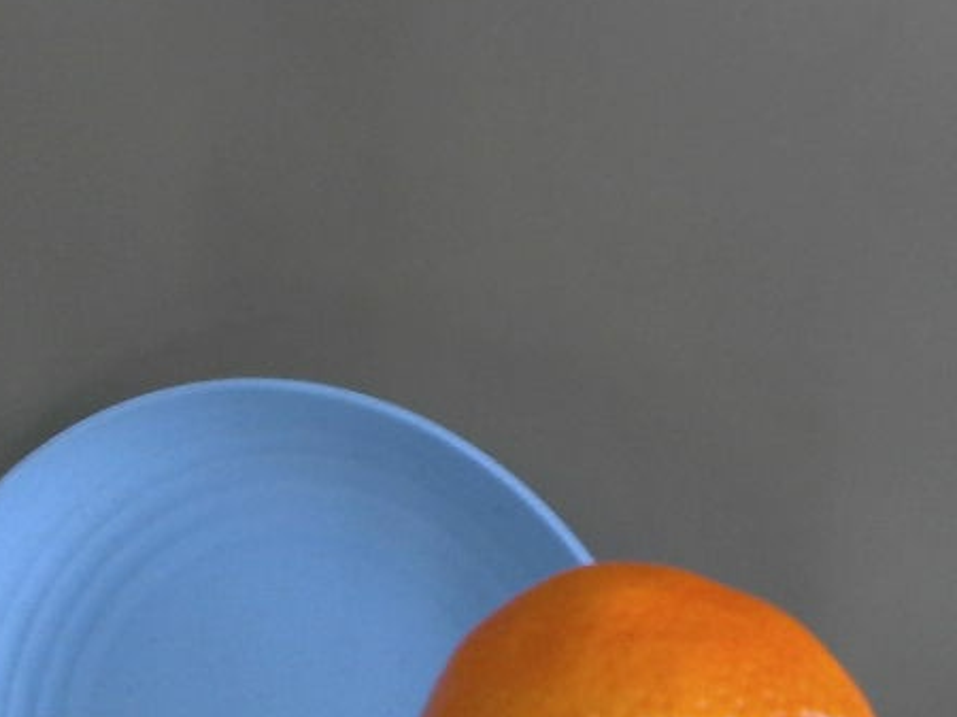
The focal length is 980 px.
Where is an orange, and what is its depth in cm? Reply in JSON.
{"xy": [622, 664], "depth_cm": 12.8}
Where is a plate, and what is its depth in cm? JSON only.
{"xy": [234, 573], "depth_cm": 28.3}
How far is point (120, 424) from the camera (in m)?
0.268
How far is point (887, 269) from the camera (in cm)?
26.4
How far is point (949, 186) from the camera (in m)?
0.263
